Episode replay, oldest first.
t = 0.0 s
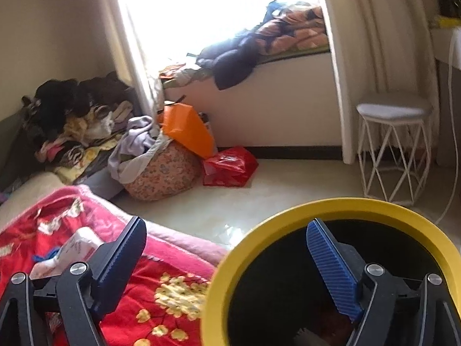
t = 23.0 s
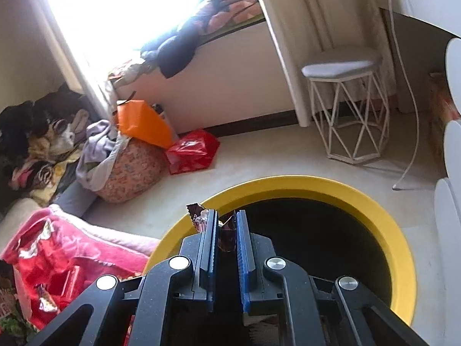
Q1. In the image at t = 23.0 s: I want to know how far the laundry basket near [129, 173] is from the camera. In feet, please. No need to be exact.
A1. 5 feet

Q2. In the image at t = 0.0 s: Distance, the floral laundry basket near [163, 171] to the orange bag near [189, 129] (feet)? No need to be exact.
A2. 1 foot

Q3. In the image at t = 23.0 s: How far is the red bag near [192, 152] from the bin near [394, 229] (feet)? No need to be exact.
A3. 4 feet

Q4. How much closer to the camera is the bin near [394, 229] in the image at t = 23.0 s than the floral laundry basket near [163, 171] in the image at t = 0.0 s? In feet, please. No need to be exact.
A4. 4 feet

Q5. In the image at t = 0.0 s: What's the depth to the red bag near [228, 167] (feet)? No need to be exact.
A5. 5 feet

